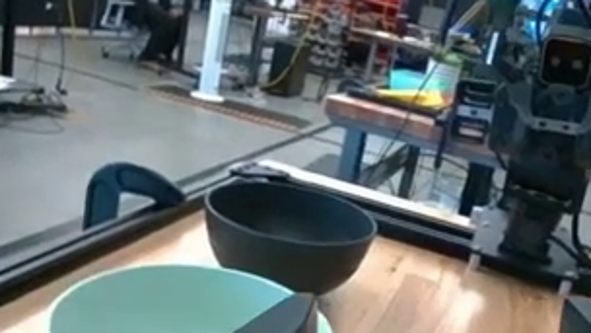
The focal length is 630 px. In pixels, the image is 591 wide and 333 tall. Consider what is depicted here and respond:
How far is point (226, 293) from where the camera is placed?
1.363 feet

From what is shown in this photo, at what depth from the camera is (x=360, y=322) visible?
543 mm

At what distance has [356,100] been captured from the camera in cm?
187.8

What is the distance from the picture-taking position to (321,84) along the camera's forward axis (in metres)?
5.445

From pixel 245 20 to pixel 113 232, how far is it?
5316mm

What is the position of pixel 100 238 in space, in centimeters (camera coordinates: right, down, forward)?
(-17.0, 6.5, 58.6)

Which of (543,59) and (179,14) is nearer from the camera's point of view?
(543,59)

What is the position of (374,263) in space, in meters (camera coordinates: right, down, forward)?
(0.086, 0.105, 0.674)

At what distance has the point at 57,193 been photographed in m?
3.146

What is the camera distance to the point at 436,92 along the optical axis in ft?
7.082

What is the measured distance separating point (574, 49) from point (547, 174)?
0.187 m

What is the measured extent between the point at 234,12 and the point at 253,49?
332mm

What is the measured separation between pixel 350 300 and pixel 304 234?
8.4 cm

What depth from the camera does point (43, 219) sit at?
9.348 feet

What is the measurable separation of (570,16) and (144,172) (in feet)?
1.479

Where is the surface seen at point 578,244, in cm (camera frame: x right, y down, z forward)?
(34.6, 9.4, 72.7)

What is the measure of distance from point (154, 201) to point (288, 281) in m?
0.241

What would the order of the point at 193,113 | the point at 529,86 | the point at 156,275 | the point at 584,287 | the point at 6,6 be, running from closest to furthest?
the point at 156,275, the point at 529,86, the point at 584,287, the point at 6,6, the point at 193,113

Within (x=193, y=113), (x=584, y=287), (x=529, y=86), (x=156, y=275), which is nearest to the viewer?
(x=156, y=275)

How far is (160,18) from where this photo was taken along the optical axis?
18.374 feet

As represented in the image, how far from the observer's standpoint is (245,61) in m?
5.700

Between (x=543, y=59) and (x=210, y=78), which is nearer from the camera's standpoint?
(x=543, y=59)

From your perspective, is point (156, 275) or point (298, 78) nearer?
point (156, 275)
